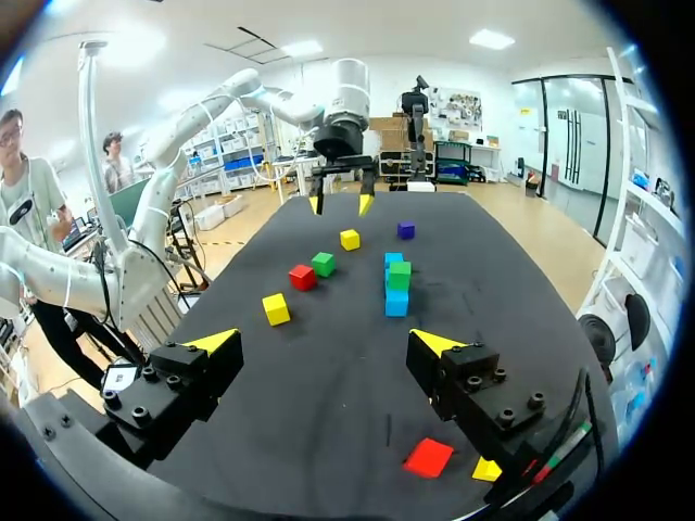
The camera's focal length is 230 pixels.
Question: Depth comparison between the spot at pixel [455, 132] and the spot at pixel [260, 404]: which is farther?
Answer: The spot at pixel [455, 132]

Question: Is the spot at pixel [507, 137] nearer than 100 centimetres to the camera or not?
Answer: No

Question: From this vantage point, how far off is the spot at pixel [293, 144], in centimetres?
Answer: About 210 centimetres

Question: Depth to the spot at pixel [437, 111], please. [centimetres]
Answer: About 340 centimetres

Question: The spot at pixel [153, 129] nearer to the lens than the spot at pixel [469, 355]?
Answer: No

